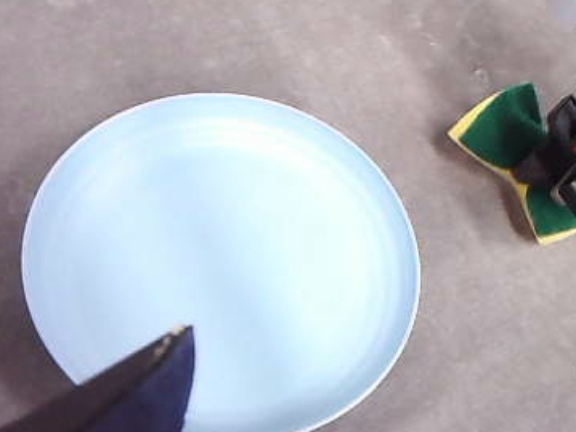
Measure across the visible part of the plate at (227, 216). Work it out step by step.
True size ≈ 19.8 cm
Edge pixels: (49, 173), (397, 357)
Apparent size = √((397 - 49)² + (357 - 173)²) = 394 px
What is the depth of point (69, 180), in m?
0.373
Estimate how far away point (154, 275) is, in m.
0.380
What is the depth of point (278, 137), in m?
0.439
